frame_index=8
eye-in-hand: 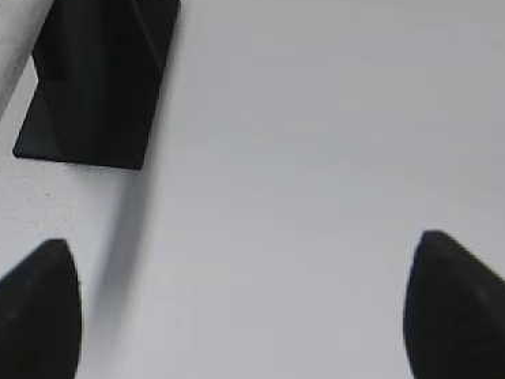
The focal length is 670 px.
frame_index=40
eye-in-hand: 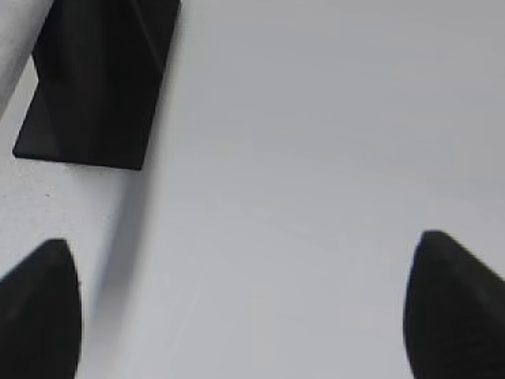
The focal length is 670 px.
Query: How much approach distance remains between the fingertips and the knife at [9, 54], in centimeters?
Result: 15.9 centimetres
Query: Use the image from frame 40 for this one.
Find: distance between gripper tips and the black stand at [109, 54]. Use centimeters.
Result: 31.4 centimetres
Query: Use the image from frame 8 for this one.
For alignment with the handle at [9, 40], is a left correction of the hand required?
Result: Yes
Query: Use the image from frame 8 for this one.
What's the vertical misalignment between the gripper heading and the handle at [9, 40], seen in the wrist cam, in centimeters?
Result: Up 0.3 centimetres
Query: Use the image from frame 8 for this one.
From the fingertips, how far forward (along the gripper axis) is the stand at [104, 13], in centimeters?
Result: 29.1 centimetres
